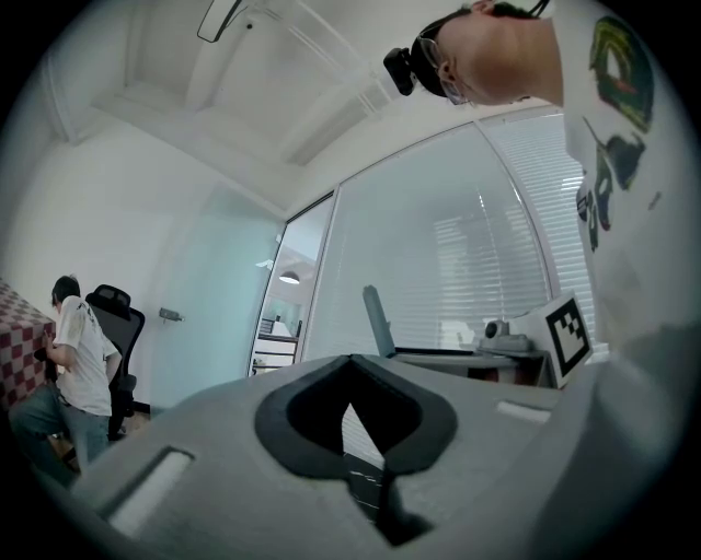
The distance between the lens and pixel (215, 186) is 1291 millimetres.
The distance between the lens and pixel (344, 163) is 1396 millimetres.
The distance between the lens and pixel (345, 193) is 1195 millimetres.
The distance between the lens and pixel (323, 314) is 913 millimetres.
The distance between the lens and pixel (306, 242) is 2111 millimetres.
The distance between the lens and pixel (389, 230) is 805 millimetres.
